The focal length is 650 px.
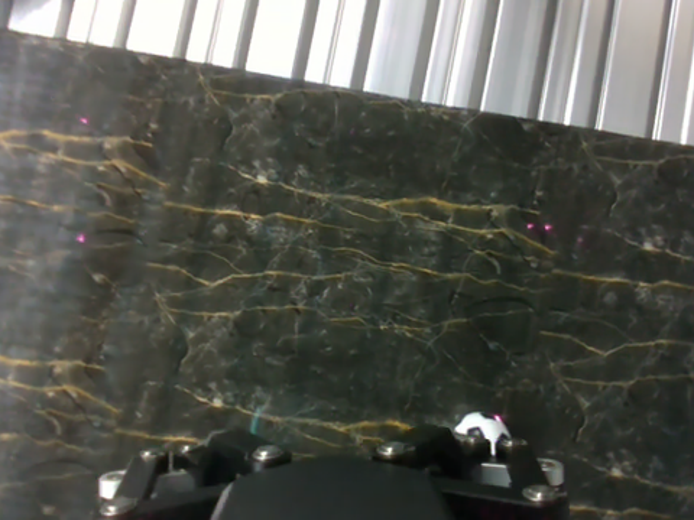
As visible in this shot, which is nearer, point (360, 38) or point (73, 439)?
point (73, 439)

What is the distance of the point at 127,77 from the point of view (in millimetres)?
431

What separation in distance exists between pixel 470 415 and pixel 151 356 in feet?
0.672

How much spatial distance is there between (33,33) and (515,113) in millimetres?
324

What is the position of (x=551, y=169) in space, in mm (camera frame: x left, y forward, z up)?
(-136, 435, 60)

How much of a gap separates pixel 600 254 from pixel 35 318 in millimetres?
368

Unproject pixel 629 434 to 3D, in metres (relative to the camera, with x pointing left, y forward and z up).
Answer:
(-0.182, 0.424, -0.112)

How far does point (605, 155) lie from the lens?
437mm

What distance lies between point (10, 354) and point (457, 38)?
358mm

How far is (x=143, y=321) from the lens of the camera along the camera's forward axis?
419mm

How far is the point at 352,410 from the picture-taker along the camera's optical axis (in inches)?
16.52

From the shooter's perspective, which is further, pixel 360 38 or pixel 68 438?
pixel 360 38

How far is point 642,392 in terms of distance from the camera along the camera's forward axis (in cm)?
42.7

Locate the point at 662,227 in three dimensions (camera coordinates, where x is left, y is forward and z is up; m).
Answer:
(-0.209, 0.435, 0.022)

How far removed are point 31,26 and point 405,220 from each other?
0.280m

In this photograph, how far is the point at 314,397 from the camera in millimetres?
419

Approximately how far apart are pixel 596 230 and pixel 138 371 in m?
0.312

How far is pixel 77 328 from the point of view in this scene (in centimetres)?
41.8

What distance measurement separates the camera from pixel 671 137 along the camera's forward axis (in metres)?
0.443

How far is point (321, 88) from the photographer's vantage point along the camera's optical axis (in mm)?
435
